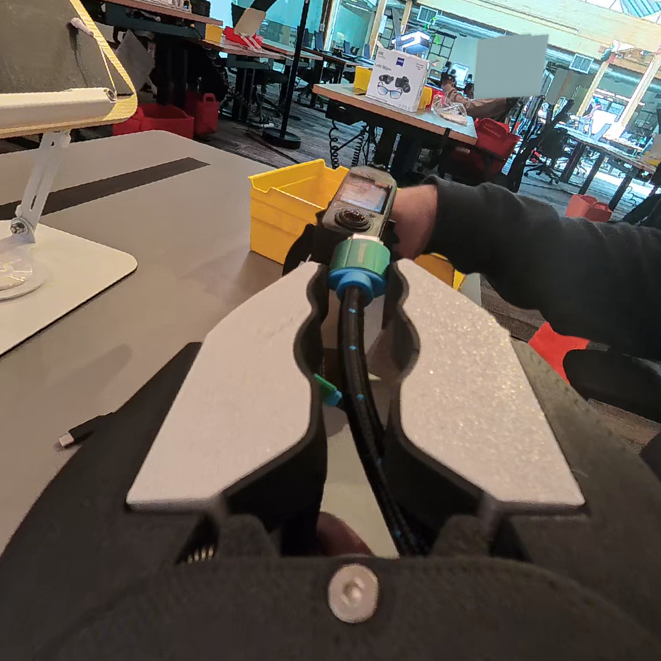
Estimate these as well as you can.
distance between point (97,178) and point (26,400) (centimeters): 46.6
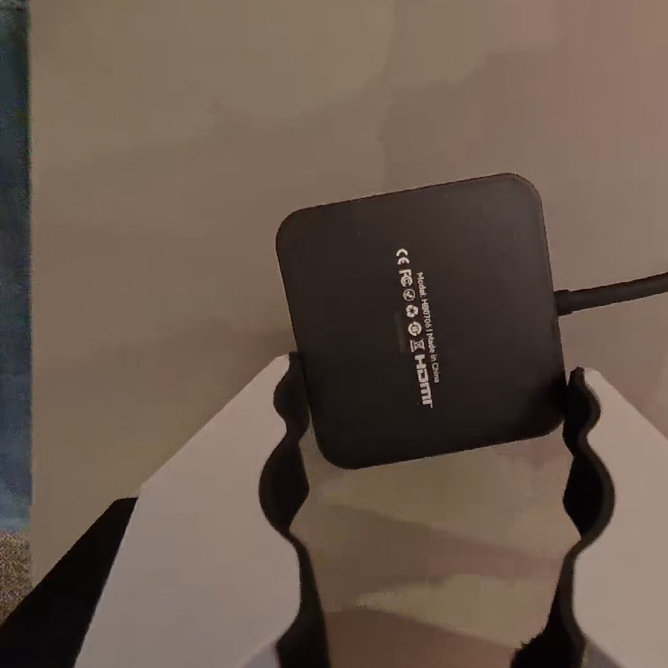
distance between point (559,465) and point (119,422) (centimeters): 16.7
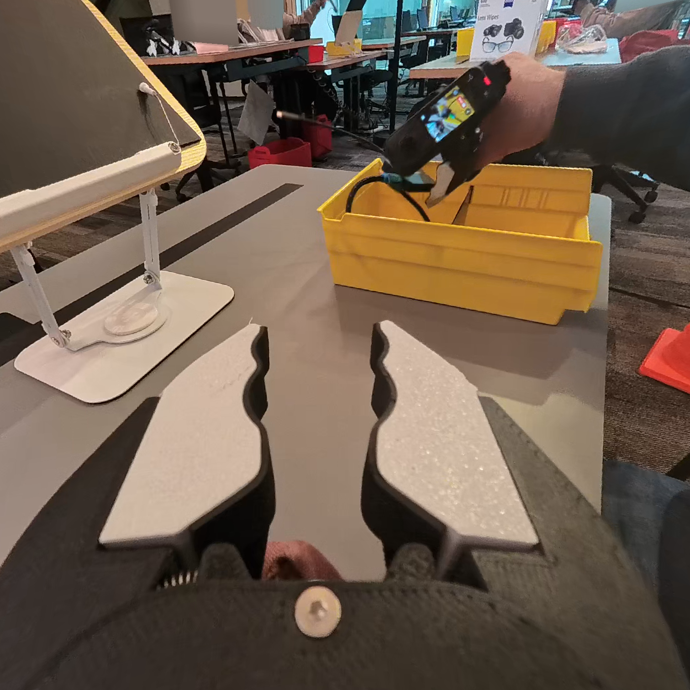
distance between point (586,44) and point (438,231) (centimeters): 207.6
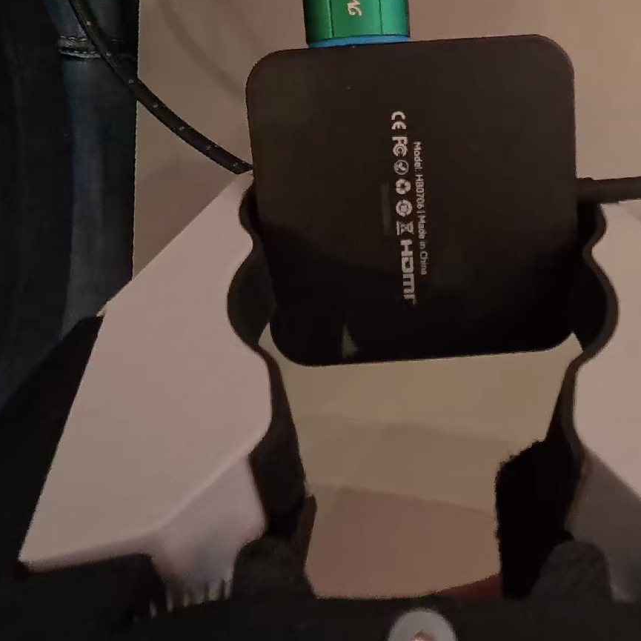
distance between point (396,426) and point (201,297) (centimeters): 23.0
